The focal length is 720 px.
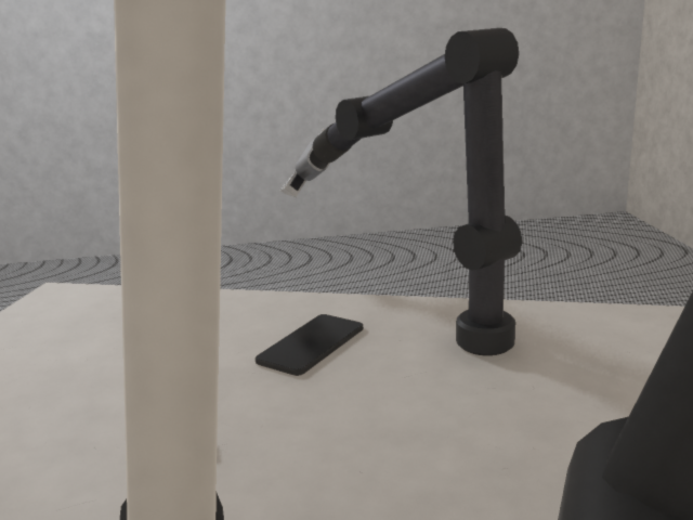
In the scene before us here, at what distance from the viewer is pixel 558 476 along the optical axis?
0.64 meters

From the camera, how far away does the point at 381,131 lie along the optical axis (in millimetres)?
969

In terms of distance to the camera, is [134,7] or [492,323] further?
[492,323]

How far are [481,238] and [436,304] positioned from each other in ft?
0.70

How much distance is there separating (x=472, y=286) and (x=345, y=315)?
20.3 centimetres

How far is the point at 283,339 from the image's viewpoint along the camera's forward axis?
89.8cm

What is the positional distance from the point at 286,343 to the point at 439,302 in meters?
0.24

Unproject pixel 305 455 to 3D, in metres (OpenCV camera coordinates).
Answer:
(-0.038, 0.185, 0.682)

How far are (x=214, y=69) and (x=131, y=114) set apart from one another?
0.04 meters

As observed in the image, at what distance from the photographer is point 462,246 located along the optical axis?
2.718ft

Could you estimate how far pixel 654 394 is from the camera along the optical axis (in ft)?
1.10

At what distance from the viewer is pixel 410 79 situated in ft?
2.78

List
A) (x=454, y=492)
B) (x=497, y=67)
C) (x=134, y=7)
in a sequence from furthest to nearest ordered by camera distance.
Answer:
(x=497, y=67) > (x=454, y=492) > (x=134, y=7)

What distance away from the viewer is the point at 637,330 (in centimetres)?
89.4

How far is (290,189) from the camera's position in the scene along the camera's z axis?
109.1 cm

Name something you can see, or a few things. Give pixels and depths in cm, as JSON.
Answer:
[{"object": "phone", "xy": [309, 345], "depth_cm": 88.0}]

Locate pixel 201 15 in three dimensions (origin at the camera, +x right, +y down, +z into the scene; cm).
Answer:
(-6.4, -10.7, 31.7)

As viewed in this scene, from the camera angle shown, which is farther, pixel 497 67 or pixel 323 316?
pixel 323 316
